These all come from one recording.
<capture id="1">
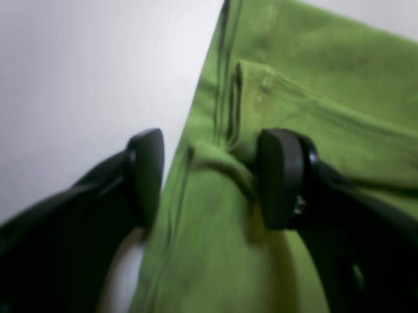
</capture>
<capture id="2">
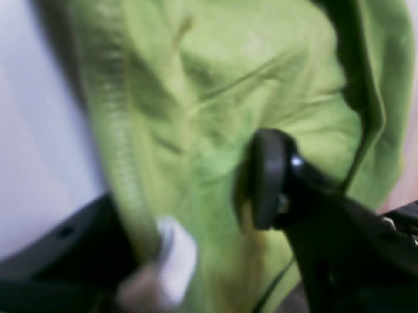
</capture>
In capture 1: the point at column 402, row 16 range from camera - 15.3cm.
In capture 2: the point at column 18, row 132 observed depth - 7.8cm.
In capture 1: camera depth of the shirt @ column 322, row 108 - 13.0cm.
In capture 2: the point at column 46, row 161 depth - 8.4cm.
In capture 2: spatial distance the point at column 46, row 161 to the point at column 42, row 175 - 0.5cm.
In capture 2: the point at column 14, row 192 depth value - 8.1cm.
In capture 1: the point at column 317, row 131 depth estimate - 13.0cm.
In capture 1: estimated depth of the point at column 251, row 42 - 12.7cm.
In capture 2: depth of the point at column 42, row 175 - 8.4cm.
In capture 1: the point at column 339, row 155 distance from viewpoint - 12.9cm.
